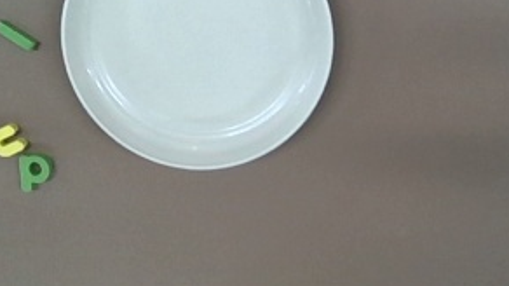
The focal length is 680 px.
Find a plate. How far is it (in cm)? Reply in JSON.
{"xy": [196, 30], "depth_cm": 50.9}
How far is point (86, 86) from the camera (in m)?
0.50
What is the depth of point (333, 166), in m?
0.55
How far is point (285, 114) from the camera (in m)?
0.52
